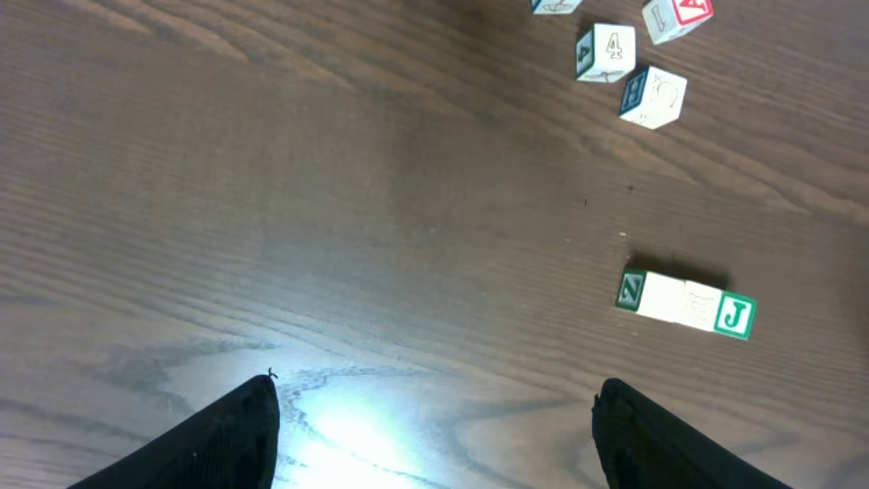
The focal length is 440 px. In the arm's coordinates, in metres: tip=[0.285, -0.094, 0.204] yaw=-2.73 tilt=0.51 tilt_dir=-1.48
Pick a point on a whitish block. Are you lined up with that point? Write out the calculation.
Whitish block: pixel (607, 42)
Going straight down, the gripper lands at: (382, 300)
Gap right in the image ≈ 0.148 m
Gap up in the image ≈ 0.177 m
Image right, in the arm's axes = (cos(yaw), sin(yaw)) = (cos(-2.73), sin(-2.73)) = (-0.916, -0.400)
Image up, in the arm's axes = (-sin(yaw), cos(yaw)) = (0.400, -0.916)
Move = gap right × image right + gap up × image up = 0.148 × (-0.916, -0.400) + 0.177 × (0.400, -0.916) = (-0.065, -0.221) m
Goal = tip + move = (0.285, -0.094) + (-0.065, -0.221) = (0.220, -0.315) m
Length of the move = √((-0.065)² + (-0.221)²) = 0.230 m
Lined up (within 0.02 m)? 0.230 ≥ 0.02, so no
